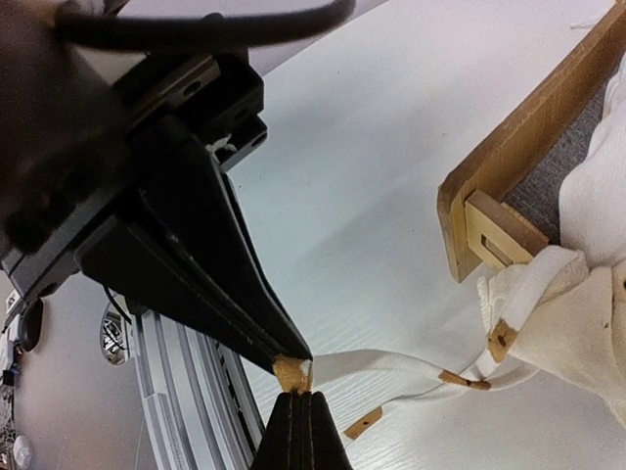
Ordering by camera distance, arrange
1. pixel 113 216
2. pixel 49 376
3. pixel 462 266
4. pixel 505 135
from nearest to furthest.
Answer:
1. pixel 113 216
2. pixel 505 135
3. pixel 462 266
4. pixel 49 376

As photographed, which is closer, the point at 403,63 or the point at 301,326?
the point at 301,326

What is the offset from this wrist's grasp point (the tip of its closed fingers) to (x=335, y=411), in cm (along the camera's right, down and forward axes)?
(2.1, 7.3, 12.4)

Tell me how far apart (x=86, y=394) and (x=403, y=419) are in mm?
369

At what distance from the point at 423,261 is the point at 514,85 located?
210 mm

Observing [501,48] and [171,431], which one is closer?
[171,431]

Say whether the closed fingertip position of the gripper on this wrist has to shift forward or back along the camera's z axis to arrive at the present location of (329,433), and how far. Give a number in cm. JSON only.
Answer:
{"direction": "back", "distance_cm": 2.3}

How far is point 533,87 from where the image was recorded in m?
0.257

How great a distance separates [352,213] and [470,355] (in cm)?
15.2

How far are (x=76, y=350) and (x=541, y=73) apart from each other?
65.2cm

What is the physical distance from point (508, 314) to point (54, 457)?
0.548 m

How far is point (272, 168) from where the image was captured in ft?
1.184

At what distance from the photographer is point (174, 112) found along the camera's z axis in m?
0.088

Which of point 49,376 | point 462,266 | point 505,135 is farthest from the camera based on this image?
point 49,376

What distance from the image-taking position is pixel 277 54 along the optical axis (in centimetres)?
46.7

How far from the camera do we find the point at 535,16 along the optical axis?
0.295m

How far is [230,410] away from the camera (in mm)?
248

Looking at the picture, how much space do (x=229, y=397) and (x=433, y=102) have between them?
33.4 centimetres

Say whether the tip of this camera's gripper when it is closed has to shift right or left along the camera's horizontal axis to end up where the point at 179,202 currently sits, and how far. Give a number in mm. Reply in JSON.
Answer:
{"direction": "left", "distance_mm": 31}

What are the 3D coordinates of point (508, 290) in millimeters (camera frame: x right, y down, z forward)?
(89, 24, 129)

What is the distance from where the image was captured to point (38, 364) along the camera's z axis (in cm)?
41.0

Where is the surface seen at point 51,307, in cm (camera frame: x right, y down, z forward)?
(-44.0, 12.5, 45.8)

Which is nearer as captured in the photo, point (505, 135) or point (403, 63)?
point (505, 135)

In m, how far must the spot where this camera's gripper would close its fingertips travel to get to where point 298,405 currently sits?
0.012

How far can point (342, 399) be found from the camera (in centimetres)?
21.9

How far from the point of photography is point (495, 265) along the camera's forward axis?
0.159 metres

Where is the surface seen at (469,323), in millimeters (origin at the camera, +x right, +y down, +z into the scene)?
(111, 59, 204)
